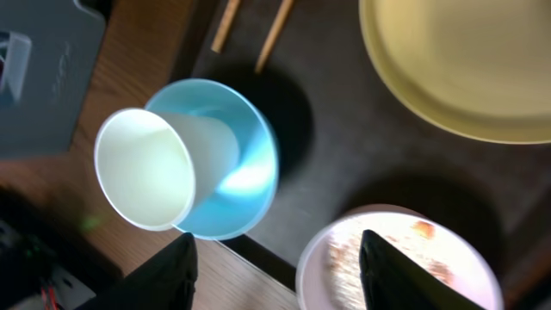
1. How much should the hand move in the plane at right angles to the fingers to point right at the yellow plate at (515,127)?
Options: left 15 cm and up 1 cm | right 15 cm and up 1 cm
right 15 cm and up 1 cm
2. Relative to my gripper, is the light blue bowl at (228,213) on the left or the right?
Options: left | right
left
3. Find the distance between the light blue bowl and the camera.
Options: 23 cm | 39 cm
23 cm
